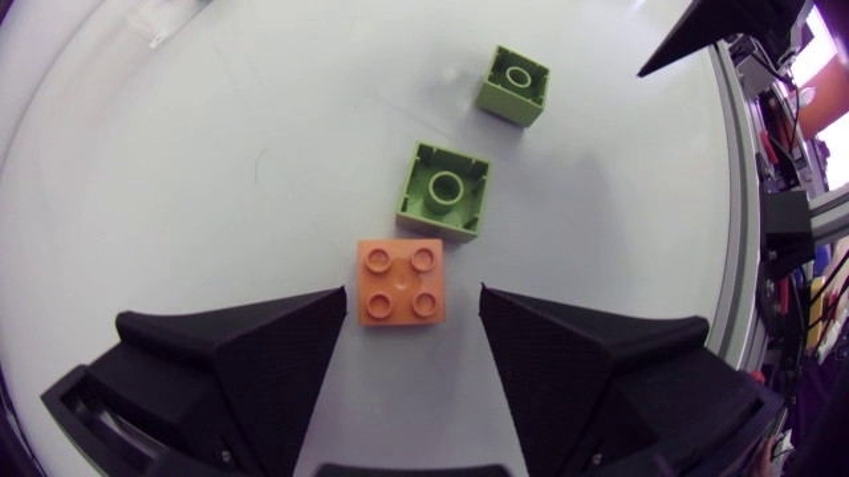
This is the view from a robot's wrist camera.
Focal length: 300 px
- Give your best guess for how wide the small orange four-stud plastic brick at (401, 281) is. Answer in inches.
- 1.2 inches
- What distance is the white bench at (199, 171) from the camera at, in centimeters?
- 12.9 centimeters
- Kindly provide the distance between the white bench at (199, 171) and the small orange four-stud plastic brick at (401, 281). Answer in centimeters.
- 12.0 centimeters
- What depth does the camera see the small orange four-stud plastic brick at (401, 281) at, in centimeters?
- 10.4 centimeters
